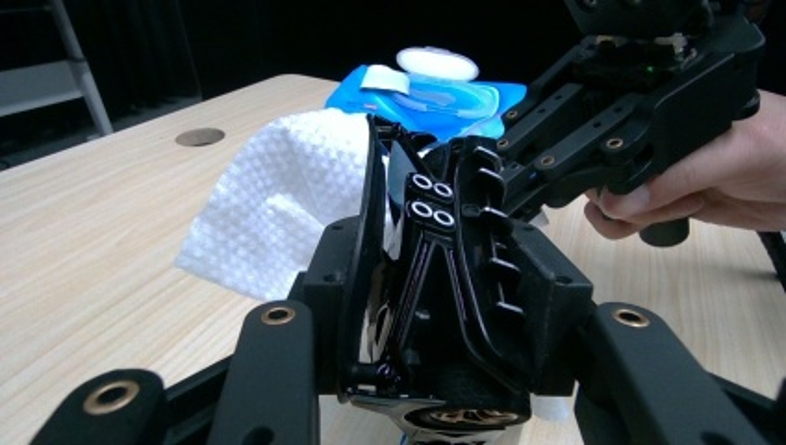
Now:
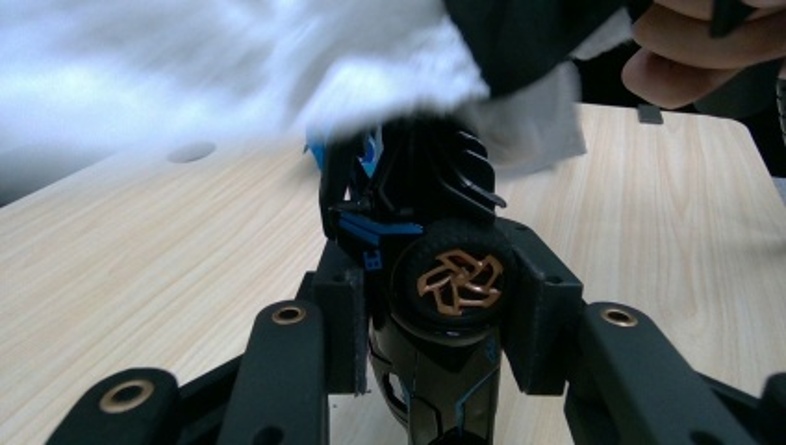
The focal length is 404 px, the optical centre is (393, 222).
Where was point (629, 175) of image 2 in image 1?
hidden
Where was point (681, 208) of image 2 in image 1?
hidden
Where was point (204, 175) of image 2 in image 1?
[216, 159]
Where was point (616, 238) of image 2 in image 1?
[611, 252]
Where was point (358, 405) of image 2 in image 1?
hidden
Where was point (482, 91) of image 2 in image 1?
moved
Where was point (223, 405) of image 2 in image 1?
on the gripper
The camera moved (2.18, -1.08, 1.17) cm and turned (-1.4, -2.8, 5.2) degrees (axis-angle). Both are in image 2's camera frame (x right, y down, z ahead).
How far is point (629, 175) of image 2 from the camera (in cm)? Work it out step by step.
Match in image 1: hidden, so can't triangulate
Depth ≈ 33.2 cm
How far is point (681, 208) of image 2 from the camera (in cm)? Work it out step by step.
Match in image 1: hidden, so can't triangulate
Depth ≈ 29.3 cm
